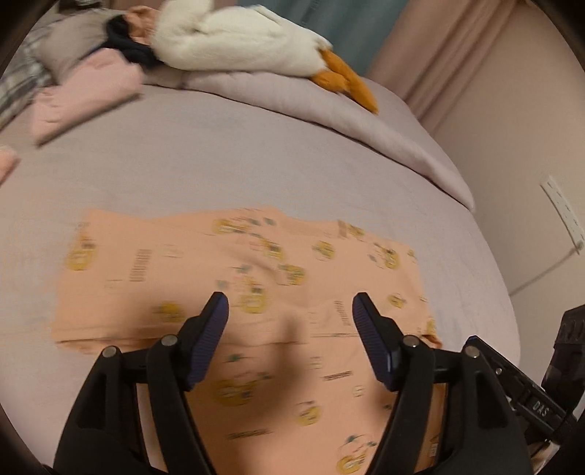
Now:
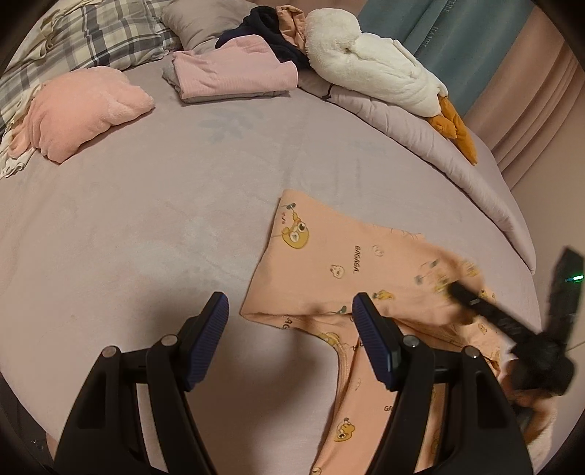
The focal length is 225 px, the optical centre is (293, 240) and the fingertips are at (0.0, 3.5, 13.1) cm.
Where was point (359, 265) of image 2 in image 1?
[145, 272]
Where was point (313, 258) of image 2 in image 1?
[99, 275]
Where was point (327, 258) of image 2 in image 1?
[108, 274]
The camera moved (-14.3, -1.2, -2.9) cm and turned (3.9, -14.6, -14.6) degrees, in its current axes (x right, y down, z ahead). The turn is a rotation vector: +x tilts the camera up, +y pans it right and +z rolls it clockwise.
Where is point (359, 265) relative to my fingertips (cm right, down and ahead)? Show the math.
Match in image 1: (145, 272)
Lens distortion: too large to triangulate
Depth ≈ 20.6 cm
Right of the camera ≈ 6.3 cm
Down from the camera ≈ 2.4 cm
From the fingertips = (right, down, depth) − fingertips = (6.3, 2.4, 20.6) − (0.0, 3.5, 13.1) = (6.3, -1.1, 7.5) cm
Would the fingertips close on that exact spot? no
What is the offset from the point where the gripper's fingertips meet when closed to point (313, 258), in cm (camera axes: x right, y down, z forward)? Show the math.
Match in image 1: (99, 275)
Lens distortion: too large to triangulate
Depth ≈ 19.9 cm
Right of the camera = (x − centre x) × depth ÷ focal length = (313 − 293) × 19.9 ÷ 225 = 1.8 cm
Down from the camera = (y − centre y) × depth ÷ focal length = (258 − 240) × 19.9 ÷ 225 = 1.6 cm
From the fingertips = (right, down, depth) − fingertips = (1.8, 1.6, 19.9) − (0.0, 3.5, 13.1) = (1.8, -1.9, 6.8) cm
Would the fingertips close on that exact spot? no
